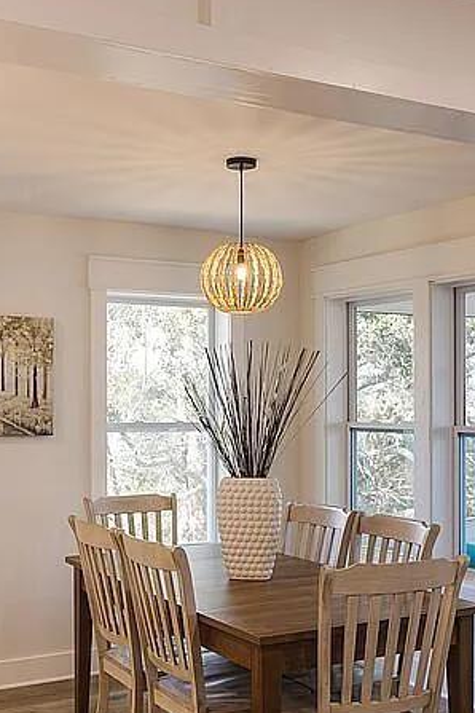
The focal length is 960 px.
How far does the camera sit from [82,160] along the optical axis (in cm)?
397

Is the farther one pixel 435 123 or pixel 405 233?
pixel 405 233

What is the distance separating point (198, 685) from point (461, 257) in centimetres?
253

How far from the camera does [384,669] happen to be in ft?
9.36

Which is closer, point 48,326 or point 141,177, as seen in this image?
point 141,177

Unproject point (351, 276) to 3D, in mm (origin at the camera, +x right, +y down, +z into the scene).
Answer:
(640, -445, 5463)

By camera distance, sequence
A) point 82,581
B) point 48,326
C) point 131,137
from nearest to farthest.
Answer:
point 131,137, point 82,581, point 48,326

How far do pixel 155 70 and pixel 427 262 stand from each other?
3.20 m

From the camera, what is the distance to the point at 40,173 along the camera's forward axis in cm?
420

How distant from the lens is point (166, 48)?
6.01ft

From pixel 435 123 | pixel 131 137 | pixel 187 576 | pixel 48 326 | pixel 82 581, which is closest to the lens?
pixel 435 123

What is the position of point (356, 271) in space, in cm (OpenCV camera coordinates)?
(66, -47, 543)

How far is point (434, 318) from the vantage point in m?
4.90

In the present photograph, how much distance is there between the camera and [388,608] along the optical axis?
2943 mm

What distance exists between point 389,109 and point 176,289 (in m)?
3.36

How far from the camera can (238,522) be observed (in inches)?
150

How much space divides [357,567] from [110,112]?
1.73 meters

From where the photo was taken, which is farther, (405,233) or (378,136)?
(405,233)

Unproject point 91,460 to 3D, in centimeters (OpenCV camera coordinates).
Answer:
(-79, 56, 517)

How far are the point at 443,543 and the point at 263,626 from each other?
2055 millimetres

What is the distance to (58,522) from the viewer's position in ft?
16.6

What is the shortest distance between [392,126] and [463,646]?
1825 millimetres

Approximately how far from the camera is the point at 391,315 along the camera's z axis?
215 inches
